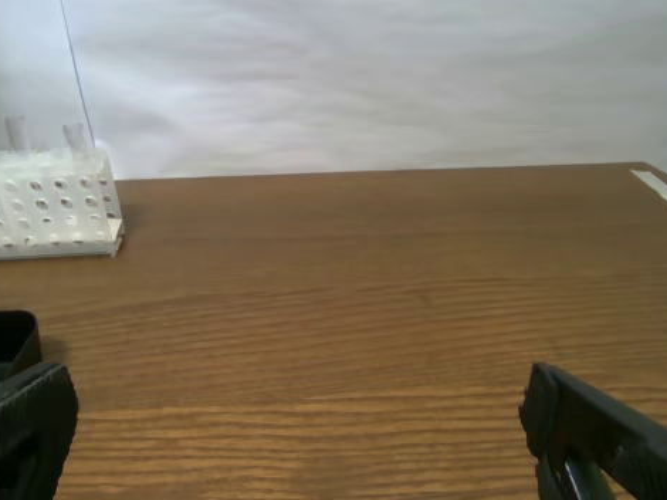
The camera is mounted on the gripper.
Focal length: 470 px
How far is the white perforated plastic rack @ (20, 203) displaced sideways from the gripper fingers? Reply in plain English.
About 274 millimetres left.
How far forward of the tool tip is the white perforated plastic rack, along the tool axis? Reply in plain English.
Close to 289 millimetres.
